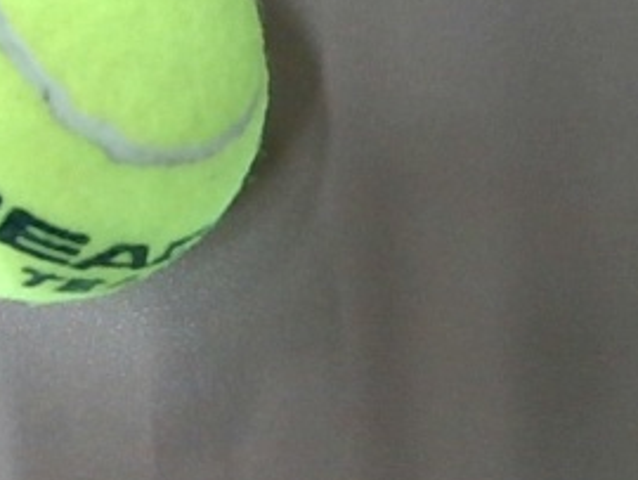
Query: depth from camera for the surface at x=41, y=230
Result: 10.8 cm
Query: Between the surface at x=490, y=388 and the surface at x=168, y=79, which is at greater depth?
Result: The surface at x=490, y=388
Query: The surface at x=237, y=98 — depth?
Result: 11.9 cm
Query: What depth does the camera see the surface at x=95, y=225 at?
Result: 11.0 cm
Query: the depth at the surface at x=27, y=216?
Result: 10.6 cm
